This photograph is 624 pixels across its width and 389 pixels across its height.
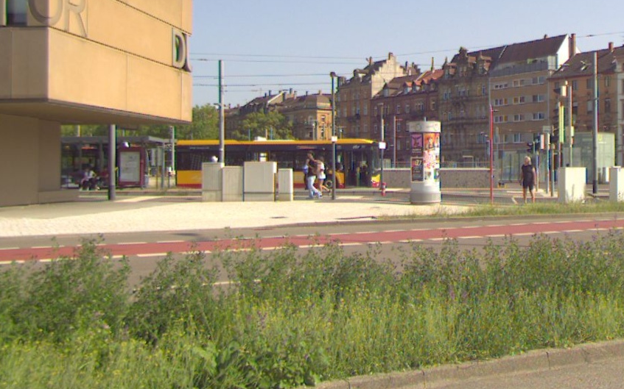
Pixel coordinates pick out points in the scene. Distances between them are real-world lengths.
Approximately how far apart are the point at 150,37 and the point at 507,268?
21.0 meters

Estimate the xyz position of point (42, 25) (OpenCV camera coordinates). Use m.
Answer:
(-6.74, -4.18, 19.50)

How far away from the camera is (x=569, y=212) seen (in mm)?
19319

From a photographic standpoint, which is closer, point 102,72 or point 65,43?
point 65,43

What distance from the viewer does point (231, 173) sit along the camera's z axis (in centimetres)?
2766

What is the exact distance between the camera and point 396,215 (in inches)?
750

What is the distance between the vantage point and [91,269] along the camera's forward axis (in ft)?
20.1

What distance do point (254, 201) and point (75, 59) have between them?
7389mm

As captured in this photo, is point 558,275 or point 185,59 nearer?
point 558,275

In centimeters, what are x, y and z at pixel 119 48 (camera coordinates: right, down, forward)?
(-581, -436, 2333)

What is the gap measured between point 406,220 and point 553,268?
11597mm

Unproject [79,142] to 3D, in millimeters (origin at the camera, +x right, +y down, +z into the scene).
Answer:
(-13533, -3093, 45573)

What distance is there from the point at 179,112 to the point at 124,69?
14.3ft

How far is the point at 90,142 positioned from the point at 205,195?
20.1 m

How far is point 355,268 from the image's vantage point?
264 inches

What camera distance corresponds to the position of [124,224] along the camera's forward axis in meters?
17.6

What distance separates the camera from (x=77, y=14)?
20881 millimetres

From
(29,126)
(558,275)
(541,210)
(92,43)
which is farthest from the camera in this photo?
(29,126)

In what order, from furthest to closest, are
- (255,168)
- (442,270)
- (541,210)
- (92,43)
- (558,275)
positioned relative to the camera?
(255,168) > (92,43) > (541,210) > (442,270) > (558,275)

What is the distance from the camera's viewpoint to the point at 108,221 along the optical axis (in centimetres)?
1804

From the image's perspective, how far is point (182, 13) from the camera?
27.7 meters

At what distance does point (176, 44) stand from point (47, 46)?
8.06 meters

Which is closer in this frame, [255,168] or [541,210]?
[541,210]
